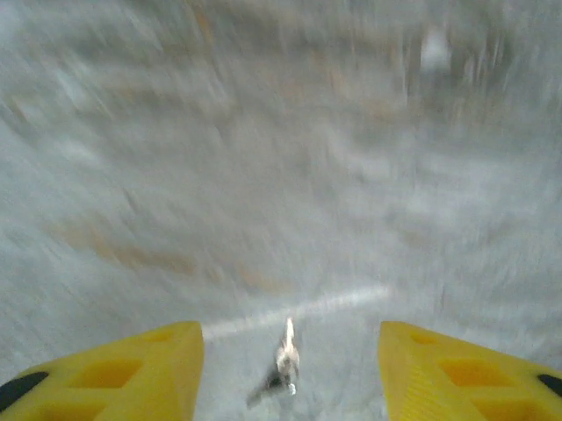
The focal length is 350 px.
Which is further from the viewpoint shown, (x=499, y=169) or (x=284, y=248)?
(x=499, y=169)

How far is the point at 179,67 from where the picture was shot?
0.545 ft

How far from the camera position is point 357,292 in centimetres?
21.2

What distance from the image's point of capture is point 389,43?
19.4 cm

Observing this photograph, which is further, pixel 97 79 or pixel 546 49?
pixel 546 49

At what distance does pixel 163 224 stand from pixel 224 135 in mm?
55

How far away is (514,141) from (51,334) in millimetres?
295

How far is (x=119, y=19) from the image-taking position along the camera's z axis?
156 mm

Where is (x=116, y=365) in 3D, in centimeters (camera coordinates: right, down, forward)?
(-3.6, 3.3, 7.2)

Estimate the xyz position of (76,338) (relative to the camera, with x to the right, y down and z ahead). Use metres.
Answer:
(-0.104, 0.064, 0.171)

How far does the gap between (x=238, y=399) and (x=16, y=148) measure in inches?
6.82

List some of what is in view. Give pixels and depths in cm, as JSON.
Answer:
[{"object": "key", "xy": [286, 358], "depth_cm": 20.5}]

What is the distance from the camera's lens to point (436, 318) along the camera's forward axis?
23.2 cm

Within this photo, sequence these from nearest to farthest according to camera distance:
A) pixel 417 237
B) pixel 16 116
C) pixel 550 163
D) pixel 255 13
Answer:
pixel 16 116 < pixel 255 13 < pixel 417 237 < pixel 550 163

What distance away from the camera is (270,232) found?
0.191 metres

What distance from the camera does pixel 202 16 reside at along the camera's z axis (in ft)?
0.543

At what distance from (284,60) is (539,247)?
22.5 centimetres

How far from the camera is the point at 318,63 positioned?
0.606ft
